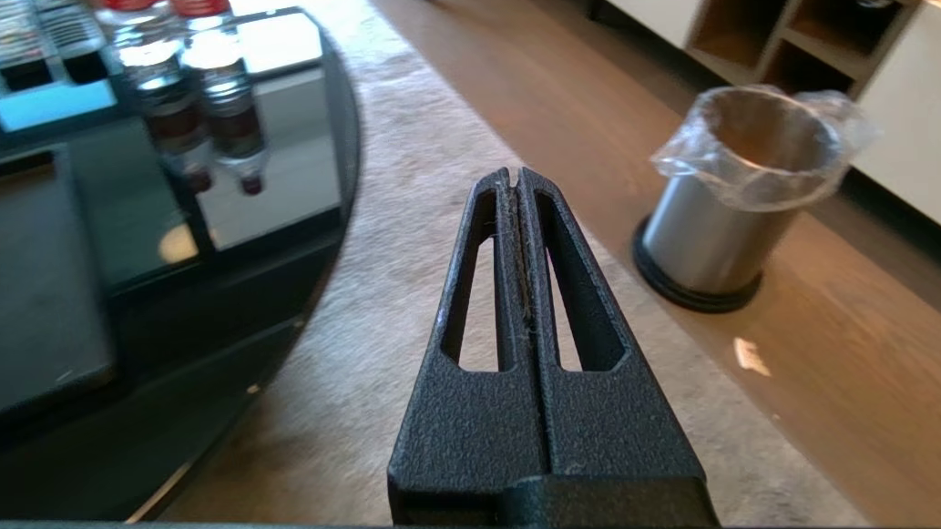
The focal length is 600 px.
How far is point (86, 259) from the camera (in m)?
0.41
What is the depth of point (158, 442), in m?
0.34
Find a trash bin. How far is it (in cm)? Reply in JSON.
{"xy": [763, 178], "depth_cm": 76.1}
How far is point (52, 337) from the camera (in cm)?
37.1
